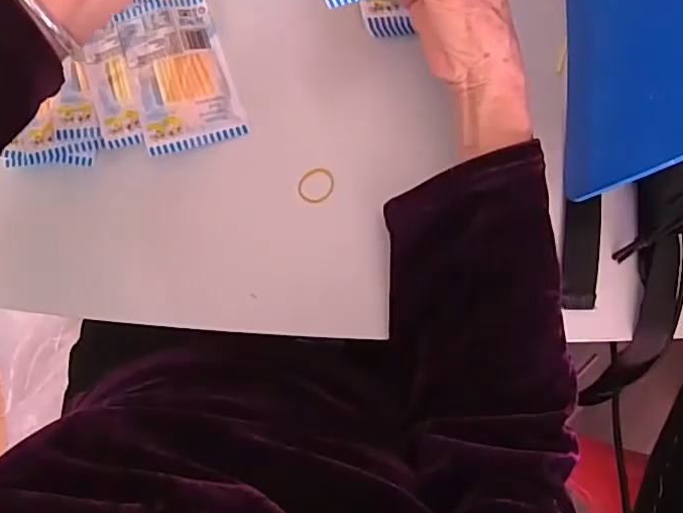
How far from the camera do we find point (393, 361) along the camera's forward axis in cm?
37.5

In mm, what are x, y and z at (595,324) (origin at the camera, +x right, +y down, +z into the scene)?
(169, 46, 381)

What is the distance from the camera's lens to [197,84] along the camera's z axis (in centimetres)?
37.9

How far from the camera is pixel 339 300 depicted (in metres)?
0.376

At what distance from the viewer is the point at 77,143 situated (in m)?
0.364

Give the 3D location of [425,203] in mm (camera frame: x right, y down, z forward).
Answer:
(47, -28, 342)

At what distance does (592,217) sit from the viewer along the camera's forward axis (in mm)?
383

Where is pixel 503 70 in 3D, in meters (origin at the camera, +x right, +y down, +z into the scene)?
(0.089, -0.093, 0.309)

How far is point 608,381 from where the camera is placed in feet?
1.468

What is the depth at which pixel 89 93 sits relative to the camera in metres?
0.362

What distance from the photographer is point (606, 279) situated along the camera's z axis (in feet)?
1.265

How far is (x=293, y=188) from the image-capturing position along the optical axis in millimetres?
385
